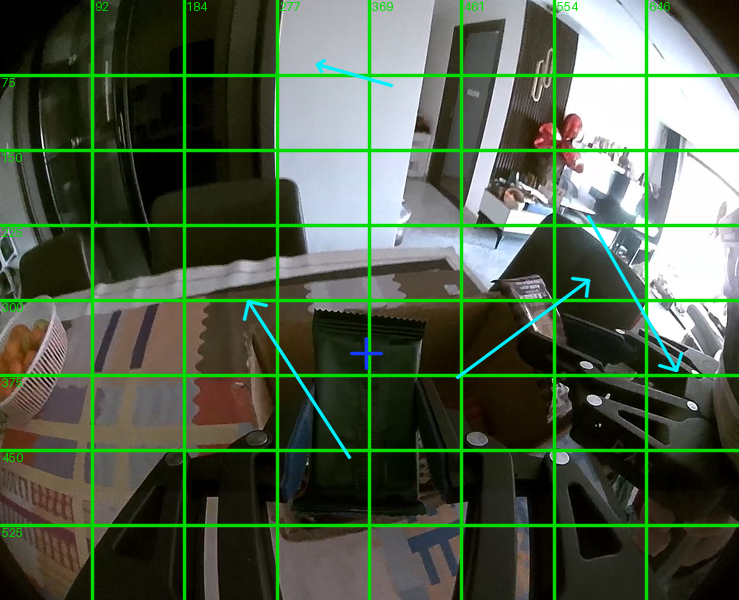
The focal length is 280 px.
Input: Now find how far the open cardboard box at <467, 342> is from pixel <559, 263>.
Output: Approx. 20.4 inches.
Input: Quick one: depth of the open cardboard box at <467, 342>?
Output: Approx. 11.8 inches.
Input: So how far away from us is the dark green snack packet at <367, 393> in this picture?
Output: Approx. 4.5 inches.
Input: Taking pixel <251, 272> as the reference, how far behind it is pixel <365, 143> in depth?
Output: Approx. 23.4 inches.
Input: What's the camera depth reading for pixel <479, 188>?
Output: Approx. 90.0 inches.
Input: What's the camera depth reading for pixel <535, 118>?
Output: Approx. 65.8 inches.
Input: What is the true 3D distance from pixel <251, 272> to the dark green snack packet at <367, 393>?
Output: Approx. 17.1 inches.
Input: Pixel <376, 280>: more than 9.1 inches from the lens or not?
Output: Yes.
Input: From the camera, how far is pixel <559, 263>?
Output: Approx. 23.7 inches.
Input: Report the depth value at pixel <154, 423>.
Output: Approx. 10.3 inches.
